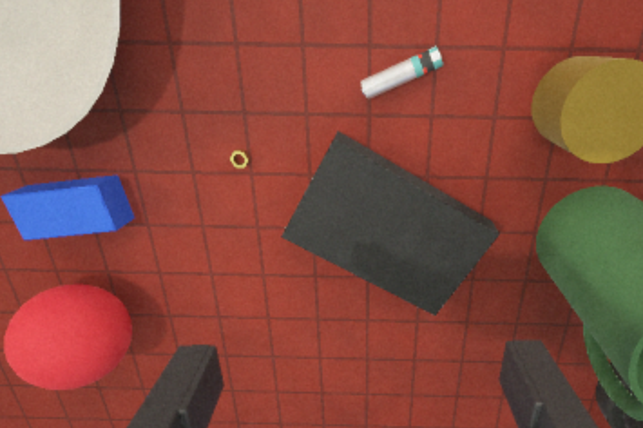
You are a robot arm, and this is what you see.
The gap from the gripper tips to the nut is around 0.161 m.
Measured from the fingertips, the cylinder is 0.161 m away.
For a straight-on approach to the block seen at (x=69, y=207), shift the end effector 0.171 m to the left and 0.004 m up.
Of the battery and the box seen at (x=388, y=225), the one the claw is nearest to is the box.
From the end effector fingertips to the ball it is 0.208 m.
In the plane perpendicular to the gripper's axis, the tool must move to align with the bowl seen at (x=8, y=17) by 0.184 m to the left and 0.103 m up.
